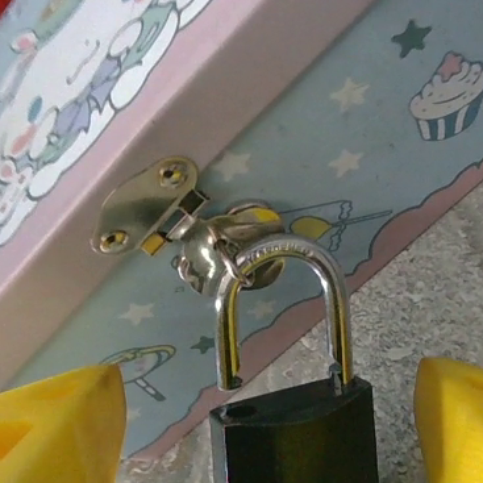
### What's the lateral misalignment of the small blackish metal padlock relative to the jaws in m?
right 0.004 m

